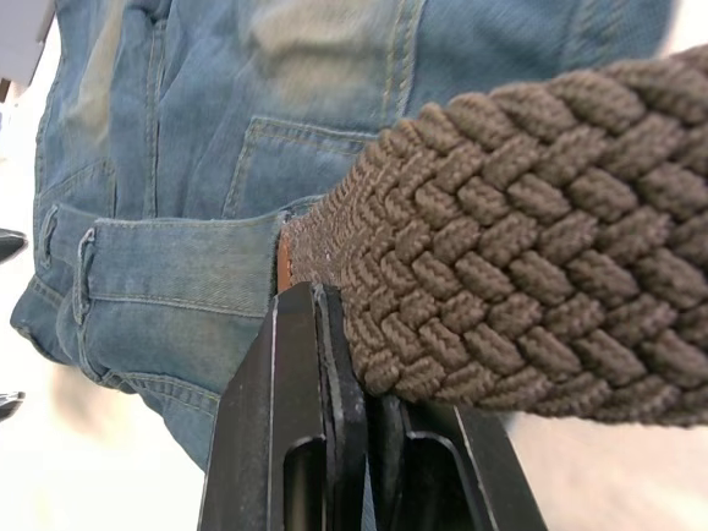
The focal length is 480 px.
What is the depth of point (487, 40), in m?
0.14
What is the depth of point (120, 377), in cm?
24.2
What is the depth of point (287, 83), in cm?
19.9
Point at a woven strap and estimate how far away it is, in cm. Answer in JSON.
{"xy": [514, 244], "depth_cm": 5.5}
